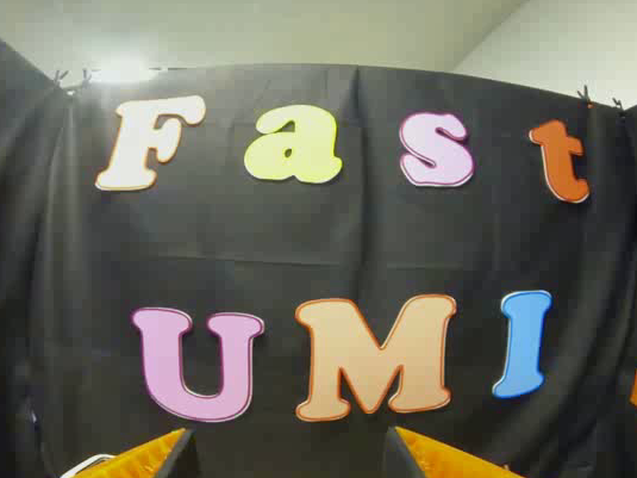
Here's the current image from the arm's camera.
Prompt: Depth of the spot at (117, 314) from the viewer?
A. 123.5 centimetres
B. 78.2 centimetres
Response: B

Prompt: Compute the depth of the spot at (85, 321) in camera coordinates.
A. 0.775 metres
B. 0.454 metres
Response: A

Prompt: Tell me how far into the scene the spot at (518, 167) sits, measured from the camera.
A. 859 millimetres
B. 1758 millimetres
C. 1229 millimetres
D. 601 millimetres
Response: A

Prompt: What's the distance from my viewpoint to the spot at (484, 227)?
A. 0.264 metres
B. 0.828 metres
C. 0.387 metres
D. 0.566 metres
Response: B

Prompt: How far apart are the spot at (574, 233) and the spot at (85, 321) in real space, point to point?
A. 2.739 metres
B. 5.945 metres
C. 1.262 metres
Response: C

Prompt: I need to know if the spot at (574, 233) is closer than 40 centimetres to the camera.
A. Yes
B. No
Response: B

